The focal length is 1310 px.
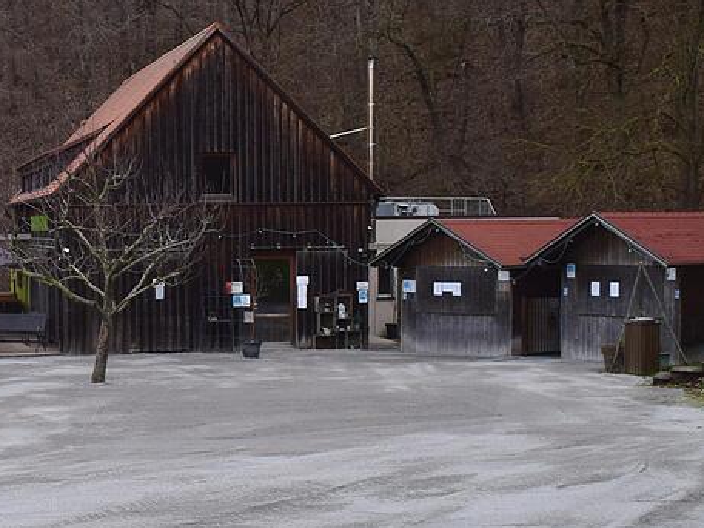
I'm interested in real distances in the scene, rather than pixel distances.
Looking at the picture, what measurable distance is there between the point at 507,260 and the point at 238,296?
7830mm

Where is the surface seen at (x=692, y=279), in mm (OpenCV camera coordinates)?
(7922, 361, 30771)

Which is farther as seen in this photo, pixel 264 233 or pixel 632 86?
pixel 632 86

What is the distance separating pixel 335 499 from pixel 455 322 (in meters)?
20.7

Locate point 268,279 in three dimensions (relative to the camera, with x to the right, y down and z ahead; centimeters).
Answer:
(-270, 50, 4240)

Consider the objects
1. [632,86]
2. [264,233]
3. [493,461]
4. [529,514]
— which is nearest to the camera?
[529,514]

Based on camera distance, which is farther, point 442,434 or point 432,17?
point 432,17

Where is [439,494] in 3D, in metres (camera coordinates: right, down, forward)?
(0.97, 2.57, 14.54)

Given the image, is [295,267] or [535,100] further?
[535,100]

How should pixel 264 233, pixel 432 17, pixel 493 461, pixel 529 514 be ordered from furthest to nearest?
pixel 432 17 > pixel 264 233 > pixel 493 461 > pixel 529 514

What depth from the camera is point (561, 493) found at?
47.9 ft

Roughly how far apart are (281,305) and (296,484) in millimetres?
27689

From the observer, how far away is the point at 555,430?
64.6ft

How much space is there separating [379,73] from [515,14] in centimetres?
652

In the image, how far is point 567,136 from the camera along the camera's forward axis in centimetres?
5293

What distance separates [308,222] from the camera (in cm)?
3765

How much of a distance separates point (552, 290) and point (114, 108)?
48.6 feet

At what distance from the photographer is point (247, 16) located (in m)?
60.0

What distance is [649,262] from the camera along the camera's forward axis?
101ft

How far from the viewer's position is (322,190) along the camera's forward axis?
37.8m

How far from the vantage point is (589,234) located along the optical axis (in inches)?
1274

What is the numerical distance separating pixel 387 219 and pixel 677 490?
27.5 m

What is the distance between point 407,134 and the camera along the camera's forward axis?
5634 cm
